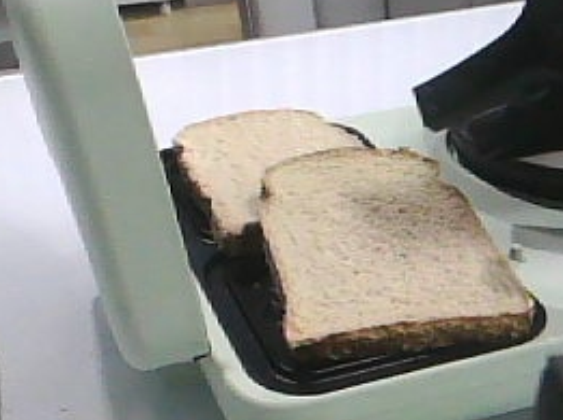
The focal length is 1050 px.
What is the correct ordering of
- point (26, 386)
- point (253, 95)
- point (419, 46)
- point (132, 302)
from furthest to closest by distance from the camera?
point (419, 46)
point (253, 95)
point (26, 386)
point (132, 302)

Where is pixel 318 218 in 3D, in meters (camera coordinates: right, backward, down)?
(0.017, -0.498, 0.004)

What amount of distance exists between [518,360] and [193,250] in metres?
0.168

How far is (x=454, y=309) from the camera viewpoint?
447 mm

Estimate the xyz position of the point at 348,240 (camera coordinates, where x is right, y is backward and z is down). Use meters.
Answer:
(0.031, -0.486, 0.014)

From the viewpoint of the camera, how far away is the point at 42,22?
1.061 ft

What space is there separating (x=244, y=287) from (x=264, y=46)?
0.491m

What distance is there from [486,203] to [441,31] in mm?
450

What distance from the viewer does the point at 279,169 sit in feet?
1.729

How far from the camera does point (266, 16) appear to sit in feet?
4.421

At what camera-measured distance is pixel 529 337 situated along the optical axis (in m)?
0.451

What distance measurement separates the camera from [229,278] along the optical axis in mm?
504

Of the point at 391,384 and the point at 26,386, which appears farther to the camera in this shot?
the point at 26,386

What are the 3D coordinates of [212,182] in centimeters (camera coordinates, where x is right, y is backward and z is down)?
(-3.6, -55.7, -1.5)

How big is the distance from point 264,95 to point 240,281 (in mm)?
371

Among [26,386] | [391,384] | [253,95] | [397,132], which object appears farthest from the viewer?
[253,95]

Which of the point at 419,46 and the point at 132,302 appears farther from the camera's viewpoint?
the point at 419,46

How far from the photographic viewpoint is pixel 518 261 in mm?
506

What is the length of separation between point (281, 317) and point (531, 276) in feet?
0.388

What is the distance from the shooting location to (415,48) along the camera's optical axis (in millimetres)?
938

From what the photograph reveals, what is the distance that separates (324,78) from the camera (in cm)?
88.3

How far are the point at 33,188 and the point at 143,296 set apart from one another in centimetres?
37.3
